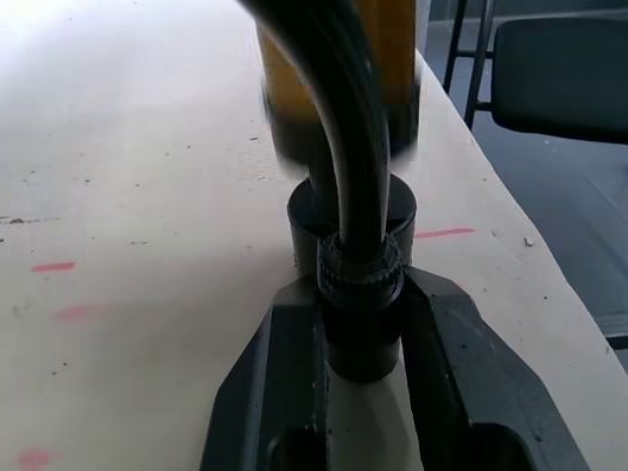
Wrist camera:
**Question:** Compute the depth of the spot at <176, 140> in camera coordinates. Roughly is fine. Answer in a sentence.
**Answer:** The spot at <176, 140> has a depth from the camera of 6 in.

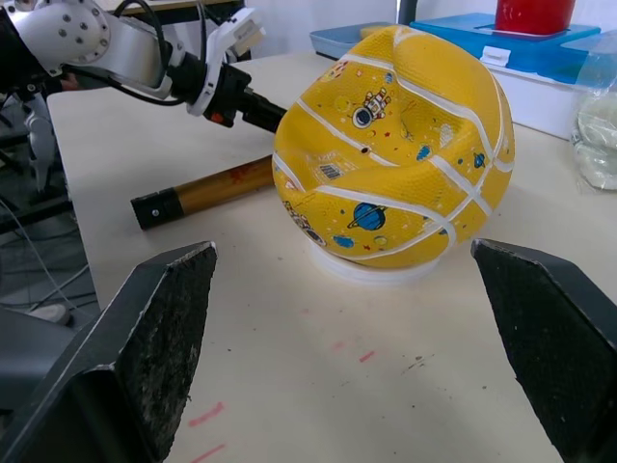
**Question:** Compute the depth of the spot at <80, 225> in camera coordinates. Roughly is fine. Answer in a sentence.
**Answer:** The spot at <80, 225> has a depth from the camera of 14 in.

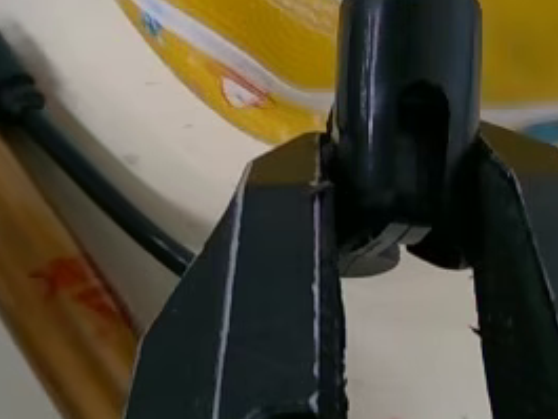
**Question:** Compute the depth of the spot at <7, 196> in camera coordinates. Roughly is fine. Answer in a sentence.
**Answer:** The spot at <7, 196> has a depth from the camera of 9 in.

